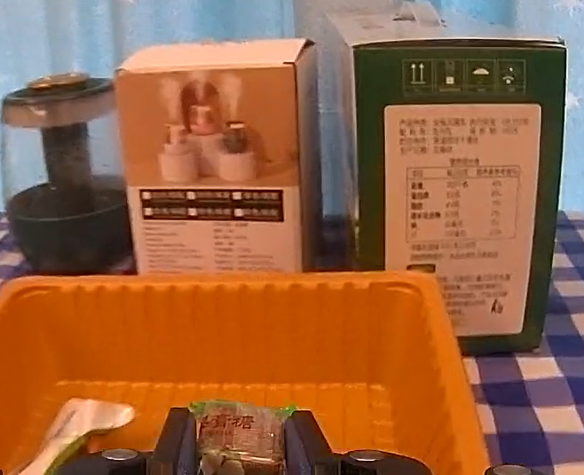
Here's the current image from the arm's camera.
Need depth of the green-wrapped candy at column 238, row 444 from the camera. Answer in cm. 13.5cm
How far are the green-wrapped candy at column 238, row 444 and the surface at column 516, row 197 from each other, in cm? 29.9cm
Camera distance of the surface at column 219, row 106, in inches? 18.1in
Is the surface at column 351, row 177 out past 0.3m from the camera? yep
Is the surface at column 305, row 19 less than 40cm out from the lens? nope
